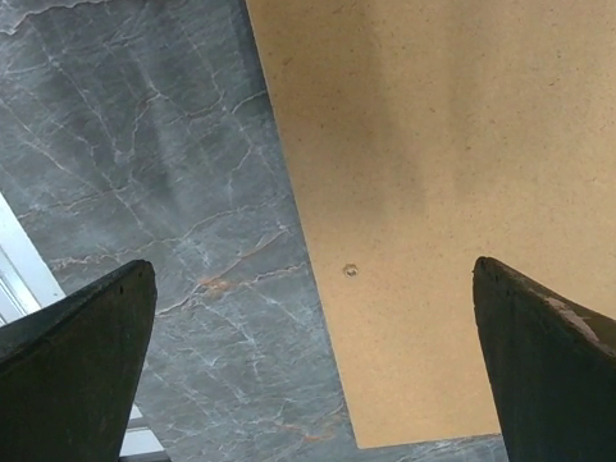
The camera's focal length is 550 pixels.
- Range to the spot at pixel [269, 265]? No need to be exact.
- ~0.19 m.
- Estimate depth: the spot at pixel [273, 278]. No need to be exact.
- ~0.19 m.
- how much further back is the spot at pixel [478, 204] compared to the spot at pixel [612, 384]
No need to be exact.
- ~0.10 m.
- How far do you reckon the spot at pixel [5, 426] is from the spot at pixel [478, 204]? No need to be exact.
- ~0.14 m.
